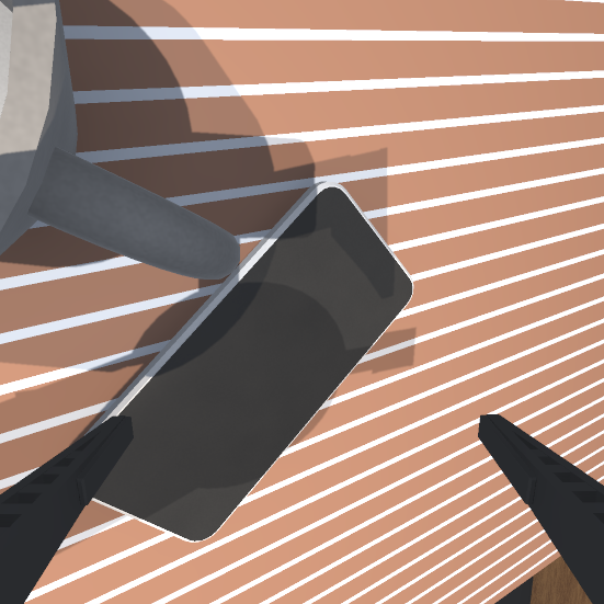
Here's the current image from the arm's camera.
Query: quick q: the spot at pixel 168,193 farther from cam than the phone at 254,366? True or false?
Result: false
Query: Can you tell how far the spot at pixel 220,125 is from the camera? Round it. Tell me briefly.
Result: The spot at pixel 220,125 sits about 15 cm away.
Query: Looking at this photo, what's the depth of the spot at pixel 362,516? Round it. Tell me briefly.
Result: 24 cm from the camera.
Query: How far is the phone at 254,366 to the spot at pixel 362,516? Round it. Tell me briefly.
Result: My estimate is 13 cm.
